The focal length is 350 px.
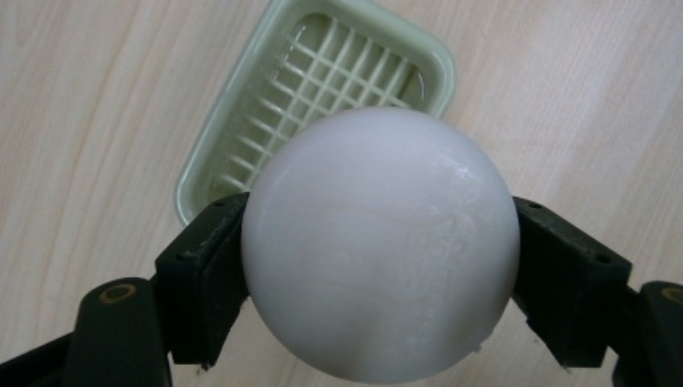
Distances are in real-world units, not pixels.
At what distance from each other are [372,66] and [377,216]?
11.0 centimetres

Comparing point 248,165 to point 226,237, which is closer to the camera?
point 226,237

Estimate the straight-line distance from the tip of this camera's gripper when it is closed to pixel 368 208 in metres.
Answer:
0.04

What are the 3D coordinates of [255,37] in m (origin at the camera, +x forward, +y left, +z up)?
(0.143, 0.035, 0.064)

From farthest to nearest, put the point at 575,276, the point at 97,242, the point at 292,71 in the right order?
the point at 97,242, the point at 292,71, the point at 575,276

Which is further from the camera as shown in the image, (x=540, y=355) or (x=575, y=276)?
(x=540, y=355)

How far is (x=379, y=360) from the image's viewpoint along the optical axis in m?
0.07

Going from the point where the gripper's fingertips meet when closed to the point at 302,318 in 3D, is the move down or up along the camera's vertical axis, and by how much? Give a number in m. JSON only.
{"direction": "down", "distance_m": 0.020}

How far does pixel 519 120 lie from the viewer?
170 mm

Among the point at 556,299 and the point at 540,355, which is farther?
the point at 540,355

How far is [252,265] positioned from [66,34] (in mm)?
188

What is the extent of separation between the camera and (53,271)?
0.633 feet

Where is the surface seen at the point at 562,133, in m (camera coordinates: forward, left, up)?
(0.169, -0.108, 0.030)

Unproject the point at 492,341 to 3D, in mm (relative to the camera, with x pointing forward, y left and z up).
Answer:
(180, -78, -76)

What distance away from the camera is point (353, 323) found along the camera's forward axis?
0.07m

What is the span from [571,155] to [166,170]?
0.20 meters

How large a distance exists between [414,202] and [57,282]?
8.57 inches

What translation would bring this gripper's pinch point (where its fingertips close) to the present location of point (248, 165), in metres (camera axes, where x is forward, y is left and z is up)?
(0.057, 0.055, 0.021)

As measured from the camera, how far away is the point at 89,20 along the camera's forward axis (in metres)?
0.18

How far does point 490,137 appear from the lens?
0.563ft

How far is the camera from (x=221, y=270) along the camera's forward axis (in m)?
0.07

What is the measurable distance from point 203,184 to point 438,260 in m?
0.12

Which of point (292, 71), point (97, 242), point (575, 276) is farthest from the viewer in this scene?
point (97, 242)

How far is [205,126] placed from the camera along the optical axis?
0.15 metres

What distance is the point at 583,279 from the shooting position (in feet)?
0.22

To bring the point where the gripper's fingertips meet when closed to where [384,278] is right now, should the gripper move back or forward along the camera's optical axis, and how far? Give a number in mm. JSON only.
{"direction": "back", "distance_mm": 41}

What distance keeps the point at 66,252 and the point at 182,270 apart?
177mm
